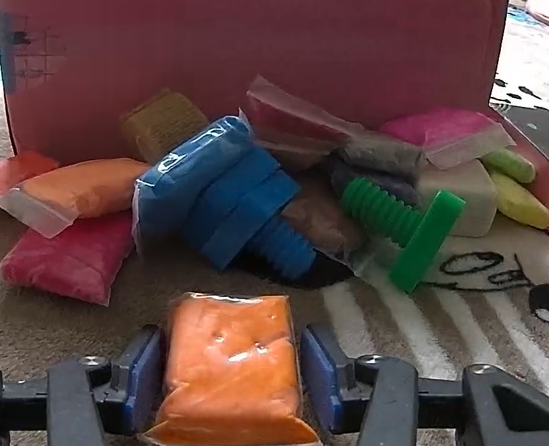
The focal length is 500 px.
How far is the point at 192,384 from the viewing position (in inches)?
4.79

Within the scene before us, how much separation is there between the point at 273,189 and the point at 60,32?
0.406 ft

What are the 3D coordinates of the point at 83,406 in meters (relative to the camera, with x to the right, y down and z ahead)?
(-0.033, 0.033, 0.080)

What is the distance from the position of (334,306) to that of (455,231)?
0.08 metres

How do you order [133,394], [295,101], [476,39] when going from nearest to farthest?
1. [133,394]
2. [295,101]
3. [476,39]

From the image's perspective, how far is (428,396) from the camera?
3.70 inches

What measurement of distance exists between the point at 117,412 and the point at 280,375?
45 mm

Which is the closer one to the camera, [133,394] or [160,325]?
[133,394]

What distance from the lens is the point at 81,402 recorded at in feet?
0.27

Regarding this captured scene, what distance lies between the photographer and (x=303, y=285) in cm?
18.7

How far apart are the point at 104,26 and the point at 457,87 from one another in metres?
0.19

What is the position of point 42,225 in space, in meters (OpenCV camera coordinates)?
(-0.084, 0.001, 0.167)

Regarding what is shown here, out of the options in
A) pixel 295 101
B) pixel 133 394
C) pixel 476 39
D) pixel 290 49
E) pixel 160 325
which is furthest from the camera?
pixel 476 39

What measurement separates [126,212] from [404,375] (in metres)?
0.13

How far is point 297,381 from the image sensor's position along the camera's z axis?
4.87 inches

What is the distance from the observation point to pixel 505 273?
0.677ft

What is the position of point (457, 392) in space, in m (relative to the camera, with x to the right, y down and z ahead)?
(0.038, 0.034, 0.094)

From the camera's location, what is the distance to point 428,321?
0.18 metres

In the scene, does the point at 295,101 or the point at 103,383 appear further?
the point at 295,101

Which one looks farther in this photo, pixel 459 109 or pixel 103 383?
pixel 459 109

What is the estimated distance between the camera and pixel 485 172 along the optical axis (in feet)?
0.74

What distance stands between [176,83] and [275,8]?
5.8 centimetres

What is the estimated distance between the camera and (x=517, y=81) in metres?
0.50
